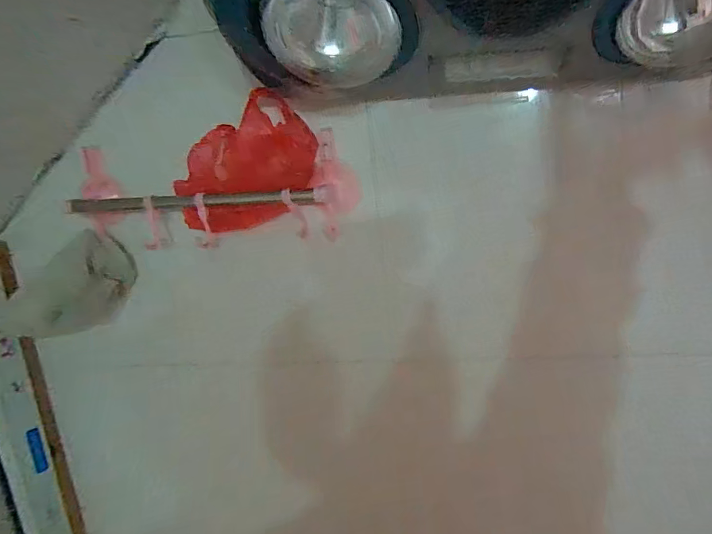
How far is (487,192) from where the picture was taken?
21.66 inches

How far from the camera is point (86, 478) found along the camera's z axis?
814 millimetres

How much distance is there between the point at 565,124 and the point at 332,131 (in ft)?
0.935

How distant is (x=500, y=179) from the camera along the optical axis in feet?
1.777

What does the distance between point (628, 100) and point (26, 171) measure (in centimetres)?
83.8

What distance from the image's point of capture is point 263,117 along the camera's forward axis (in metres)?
0.538

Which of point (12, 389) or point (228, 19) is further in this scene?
point (12, 389)

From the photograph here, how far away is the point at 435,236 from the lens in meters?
0.573

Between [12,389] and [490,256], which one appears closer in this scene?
[490,256]

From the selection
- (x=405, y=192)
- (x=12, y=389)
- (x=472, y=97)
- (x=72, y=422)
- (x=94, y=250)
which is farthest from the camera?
(x=72, y=422)

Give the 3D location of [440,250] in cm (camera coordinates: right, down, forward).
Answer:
(11.9, -2.4, 57.8)

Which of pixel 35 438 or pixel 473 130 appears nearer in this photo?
pixel 473 130

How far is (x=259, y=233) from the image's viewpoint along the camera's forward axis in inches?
23.46

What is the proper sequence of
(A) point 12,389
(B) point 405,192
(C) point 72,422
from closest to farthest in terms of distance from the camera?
1. (B) point 405,192
2. (A) point 12,389
3. (C) point 72,422

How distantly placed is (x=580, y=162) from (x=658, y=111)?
98 mm

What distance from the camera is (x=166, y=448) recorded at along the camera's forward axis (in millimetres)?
929

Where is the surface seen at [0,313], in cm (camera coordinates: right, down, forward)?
(-49.8, 6.5, 69.2)

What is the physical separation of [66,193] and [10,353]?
256 millimetres

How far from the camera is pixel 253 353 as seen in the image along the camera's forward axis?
0.693 meters

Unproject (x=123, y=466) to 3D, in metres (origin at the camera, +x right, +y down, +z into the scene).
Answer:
(-0.418, 0.365, 0.867)

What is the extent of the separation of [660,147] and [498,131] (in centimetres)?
18.6

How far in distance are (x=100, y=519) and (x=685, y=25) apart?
110.3 centimetres

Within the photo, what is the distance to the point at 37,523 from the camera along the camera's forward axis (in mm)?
745
